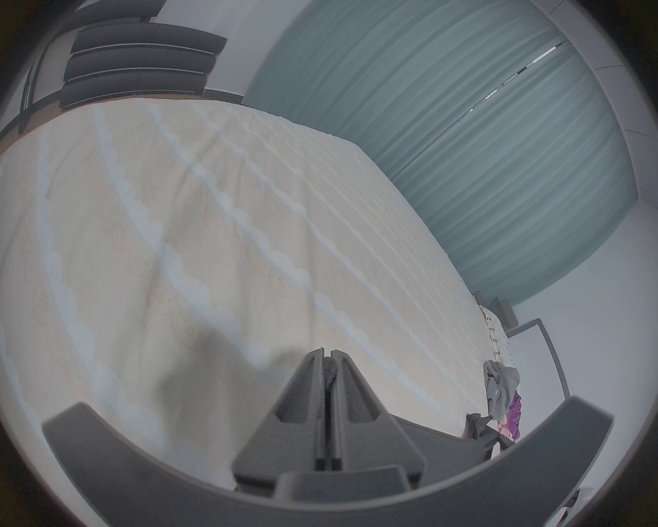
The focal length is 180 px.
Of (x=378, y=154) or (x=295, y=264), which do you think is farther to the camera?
(x=378, y=154)

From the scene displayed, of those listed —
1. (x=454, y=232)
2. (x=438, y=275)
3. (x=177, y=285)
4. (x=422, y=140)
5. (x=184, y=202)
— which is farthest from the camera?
(x=454, y=232)

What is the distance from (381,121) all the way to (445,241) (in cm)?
105.1

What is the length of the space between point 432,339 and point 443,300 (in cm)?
21.7

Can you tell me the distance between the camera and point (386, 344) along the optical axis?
19.7 centimetres

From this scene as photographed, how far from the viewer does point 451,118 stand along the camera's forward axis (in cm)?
85.3

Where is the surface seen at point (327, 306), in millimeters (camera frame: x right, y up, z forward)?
(-1, -41, 170)

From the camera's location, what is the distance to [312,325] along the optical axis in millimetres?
147

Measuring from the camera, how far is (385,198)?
59.3 cm

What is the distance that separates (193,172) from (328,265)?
7.00 inches

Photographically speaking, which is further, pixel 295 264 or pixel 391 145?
pixel 391 145

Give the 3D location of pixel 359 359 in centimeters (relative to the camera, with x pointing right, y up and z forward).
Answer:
(3.1, -9.4, 16.1)

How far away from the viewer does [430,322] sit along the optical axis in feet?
1.037

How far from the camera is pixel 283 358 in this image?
4.60 inches

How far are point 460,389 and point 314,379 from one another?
41.4 centimetres

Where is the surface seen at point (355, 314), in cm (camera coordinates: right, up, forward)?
(3.0, -5.6, 19.0)

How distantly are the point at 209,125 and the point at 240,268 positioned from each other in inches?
9.47

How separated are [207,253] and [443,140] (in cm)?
149.8

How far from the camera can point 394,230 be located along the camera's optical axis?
1.488ft

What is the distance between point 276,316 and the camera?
0.431 feet

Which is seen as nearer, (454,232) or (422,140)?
(422,140)

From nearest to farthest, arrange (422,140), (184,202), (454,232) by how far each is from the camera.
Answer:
(184,202) < (422,140) < (454,232)

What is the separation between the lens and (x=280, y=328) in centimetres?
12.8
